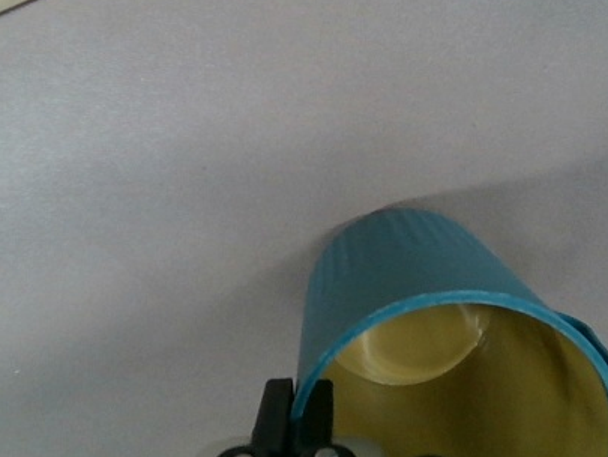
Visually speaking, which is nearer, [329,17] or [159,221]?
[329,17]

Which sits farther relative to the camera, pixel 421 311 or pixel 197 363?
pixel 197 363

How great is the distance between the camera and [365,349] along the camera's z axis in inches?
9.16

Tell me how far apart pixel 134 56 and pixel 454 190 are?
13.3 centimetres

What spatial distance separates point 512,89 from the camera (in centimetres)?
20.8

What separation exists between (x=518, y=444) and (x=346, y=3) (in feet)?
0.526

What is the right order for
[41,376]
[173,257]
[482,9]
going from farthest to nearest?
1. [41,376]
2. [173,257]
3. [482,9]

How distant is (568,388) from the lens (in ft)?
0.548

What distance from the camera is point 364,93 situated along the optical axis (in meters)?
0.214

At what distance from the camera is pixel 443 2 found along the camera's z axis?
20.2cm

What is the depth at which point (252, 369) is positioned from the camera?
25.7 centimetres

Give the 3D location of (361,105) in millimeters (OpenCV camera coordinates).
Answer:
(22, -46, 215)

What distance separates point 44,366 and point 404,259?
0.623 ft

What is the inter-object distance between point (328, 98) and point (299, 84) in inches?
0.46

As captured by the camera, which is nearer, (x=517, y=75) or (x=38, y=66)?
(x=517, y=75)

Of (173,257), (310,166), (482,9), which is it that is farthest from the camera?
(173,257)

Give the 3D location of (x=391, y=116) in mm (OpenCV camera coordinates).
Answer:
(33, -42, 215)

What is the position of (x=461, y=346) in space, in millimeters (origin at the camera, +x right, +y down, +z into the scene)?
(64, 47, 233)

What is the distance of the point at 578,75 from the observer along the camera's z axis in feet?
0.665

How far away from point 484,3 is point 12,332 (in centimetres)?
24.2

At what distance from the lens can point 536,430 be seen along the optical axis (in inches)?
7.08

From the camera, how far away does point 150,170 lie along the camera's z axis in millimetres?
235

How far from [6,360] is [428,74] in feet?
0.736
